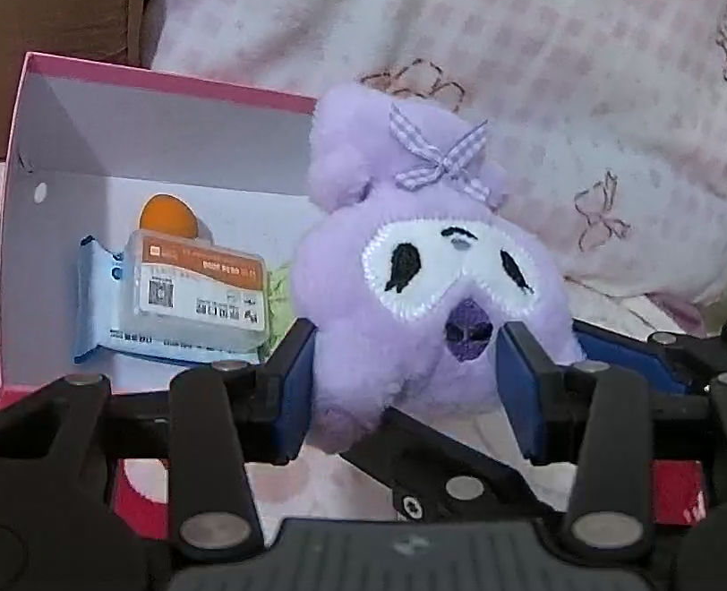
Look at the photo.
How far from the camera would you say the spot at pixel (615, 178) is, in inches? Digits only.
22.1

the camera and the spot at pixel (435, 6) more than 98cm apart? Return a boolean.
False

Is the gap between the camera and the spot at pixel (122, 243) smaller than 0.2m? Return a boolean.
False

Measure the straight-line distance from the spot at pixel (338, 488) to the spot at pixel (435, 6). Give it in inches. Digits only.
13.4

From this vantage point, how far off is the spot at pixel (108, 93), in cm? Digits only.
38.3

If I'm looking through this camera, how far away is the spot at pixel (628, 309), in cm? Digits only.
64.7

